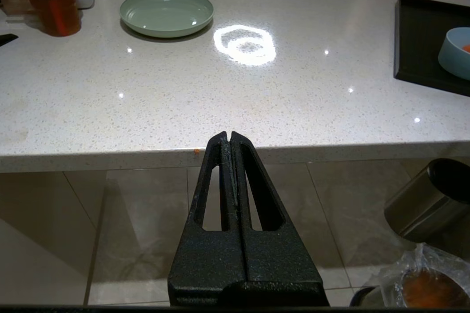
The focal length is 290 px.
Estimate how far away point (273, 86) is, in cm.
49.3
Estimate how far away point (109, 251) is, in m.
1.175
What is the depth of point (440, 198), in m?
1.041
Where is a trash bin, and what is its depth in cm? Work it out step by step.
Pixel: (445, 191)
Endpoints: (419, 173), (451, 223)
Apparent size = √((451 − 419)² + (223 − 173)²) = 59 px
True size ≈ 21.5 cm
Distance = focal length × true size / apparent size = 290 × 21.5 / 59 = 105.7 cm
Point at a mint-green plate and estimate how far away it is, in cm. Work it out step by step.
Pixel: (161, 14)
Endpoints: (120, 15), (212, 15)
Apparent size = 212 − 120 = 92 px
True size ≈ 19.1 cm
Distance = focal length × true size / apparent size = 290 × 19.1 / 92 = 60.2 cm
